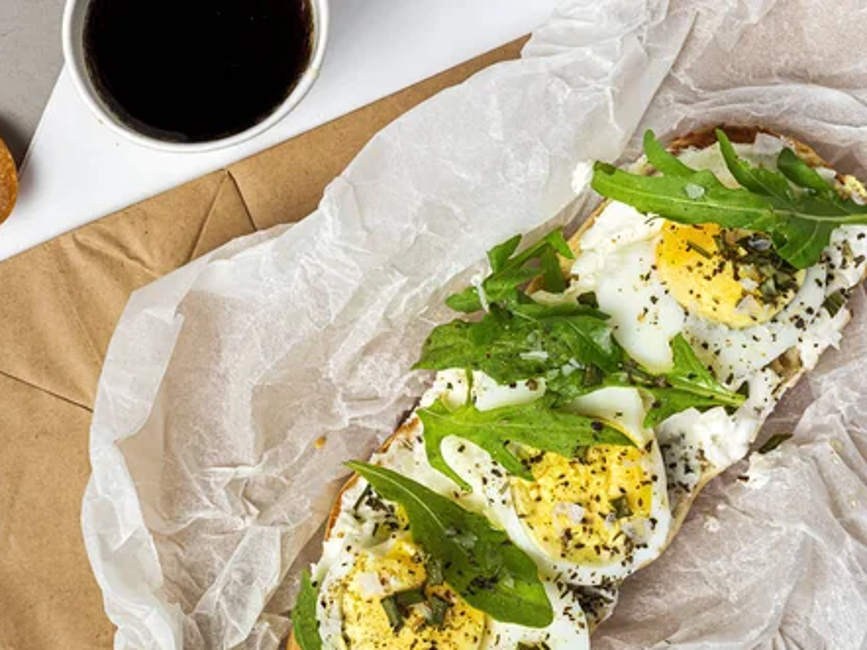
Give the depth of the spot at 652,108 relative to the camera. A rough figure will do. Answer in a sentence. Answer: In this image, the depth of the spot at 652,108 is roughly 0.39 m.
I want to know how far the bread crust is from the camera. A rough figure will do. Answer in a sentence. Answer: From the viewpoint of this photo, the bread crust is 0.38 m away.
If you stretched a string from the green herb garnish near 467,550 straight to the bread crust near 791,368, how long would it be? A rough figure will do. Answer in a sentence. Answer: The Euclidean distance from the green herb garnish near 467,550 to the bread crust near 791,368 measures 0.09 m.
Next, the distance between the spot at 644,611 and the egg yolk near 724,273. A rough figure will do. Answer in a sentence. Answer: The distance separating the spot at 644,611 and the egg yolk near 724,273 is roughly 0.09 m.
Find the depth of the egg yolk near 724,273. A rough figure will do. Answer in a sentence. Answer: Looking through the camera, the egg yolk near 724,273 is about 0.36 m away.
